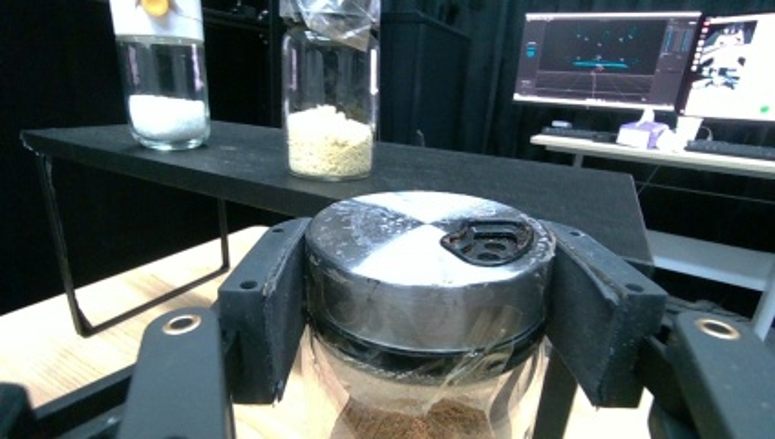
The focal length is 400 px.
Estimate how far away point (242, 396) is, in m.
0.07
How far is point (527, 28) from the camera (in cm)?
164.0
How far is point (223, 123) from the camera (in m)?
0.49
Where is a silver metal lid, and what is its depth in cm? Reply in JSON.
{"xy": [428, 264], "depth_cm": 6.6}
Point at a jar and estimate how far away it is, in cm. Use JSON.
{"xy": [329, 68], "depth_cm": 21.8}
